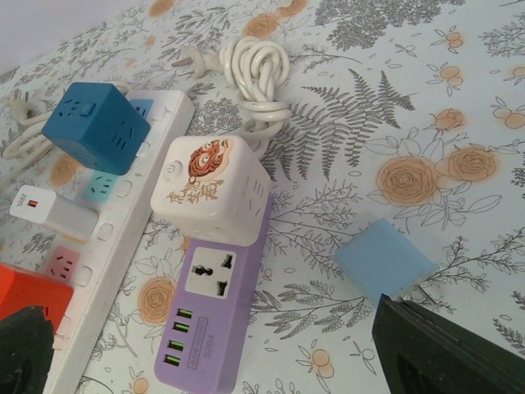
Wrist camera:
> Looking from the gripper camera, is the small white charger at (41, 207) or the light blue block at (381, 262) the one closer to the fingertips?
light blue block
> To reach the purple power strip, which way would the small white charger need to slide across the image, right or left?
right
> To get to the small white charger, what vertical direction in the photo does the purple power strip need to move in?
up
